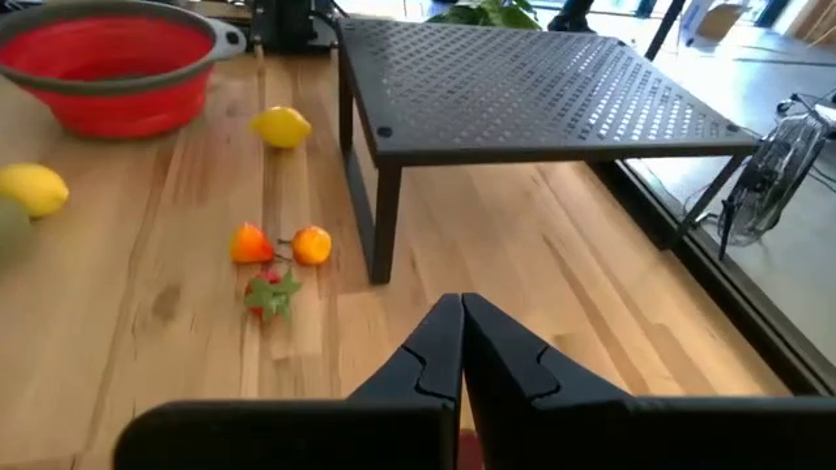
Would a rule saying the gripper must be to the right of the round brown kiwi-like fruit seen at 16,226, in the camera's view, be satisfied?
yes
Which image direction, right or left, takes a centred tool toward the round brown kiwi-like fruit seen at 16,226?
left
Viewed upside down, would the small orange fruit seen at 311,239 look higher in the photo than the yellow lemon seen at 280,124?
yes
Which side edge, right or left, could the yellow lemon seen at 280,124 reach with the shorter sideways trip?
left
